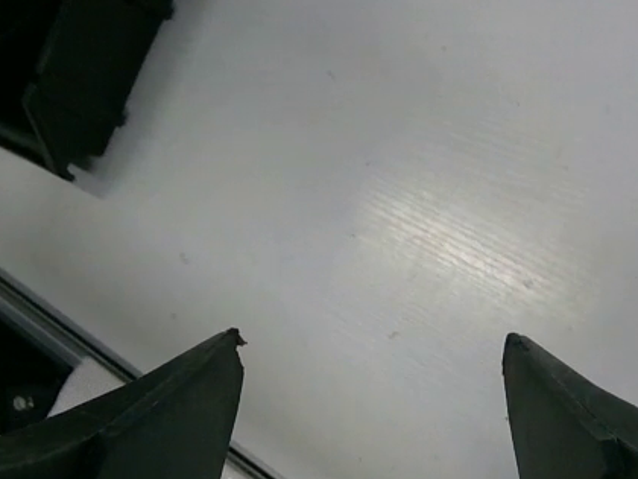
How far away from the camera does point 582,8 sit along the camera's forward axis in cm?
33.4

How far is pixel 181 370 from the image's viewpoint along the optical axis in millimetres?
118

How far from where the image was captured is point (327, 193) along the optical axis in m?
0.385

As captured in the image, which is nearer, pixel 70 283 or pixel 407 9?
pixel 407 9

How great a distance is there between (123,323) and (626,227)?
33.7 centimetres

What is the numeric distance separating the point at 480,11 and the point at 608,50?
3.24 inches

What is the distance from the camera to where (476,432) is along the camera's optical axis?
310 mm

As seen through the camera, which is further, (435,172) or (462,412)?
(435,172)

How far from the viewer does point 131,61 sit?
47.1 cm

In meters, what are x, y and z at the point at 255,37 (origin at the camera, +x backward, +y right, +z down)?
(-0.439, -0.043, -0.143)

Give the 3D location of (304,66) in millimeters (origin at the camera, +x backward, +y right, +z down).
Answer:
(-414, -9, -117)

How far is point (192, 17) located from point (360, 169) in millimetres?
196

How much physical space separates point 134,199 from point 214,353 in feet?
1.144

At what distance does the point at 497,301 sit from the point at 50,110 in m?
0.320

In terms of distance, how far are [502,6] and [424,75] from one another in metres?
0.061

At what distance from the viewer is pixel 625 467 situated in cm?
6.8

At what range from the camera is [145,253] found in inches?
17.44

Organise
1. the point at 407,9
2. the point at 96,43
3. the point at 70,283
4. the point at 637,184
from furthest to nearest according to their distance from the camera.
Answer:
the point at 70,283, the point at 96,43, the point at 407,9, the point at 637,184

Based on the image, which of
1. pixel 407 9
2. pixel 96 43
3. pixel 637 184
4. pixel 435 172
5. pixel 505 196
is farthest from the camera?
pixel 96 43

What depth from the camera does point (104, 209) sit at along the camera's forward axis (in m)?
0.470

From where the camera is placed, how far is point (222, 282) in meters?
0.407

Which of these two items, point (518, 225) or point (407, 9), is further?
point (407, 9)

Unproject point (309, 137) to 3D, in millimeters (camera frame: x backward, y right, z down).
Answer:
(-400, -6, -66)
